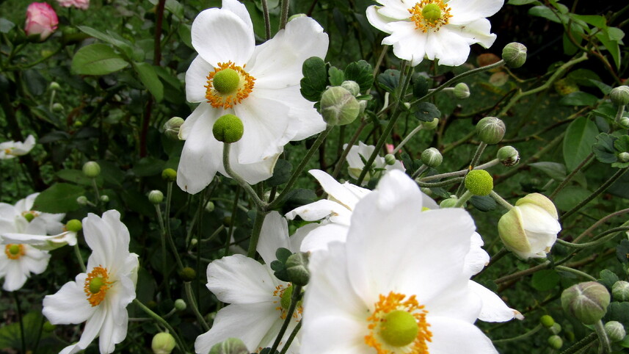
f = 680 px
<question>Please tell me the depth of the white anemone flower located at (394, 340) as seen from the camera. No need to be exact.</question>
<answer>About 17 cm</answer>
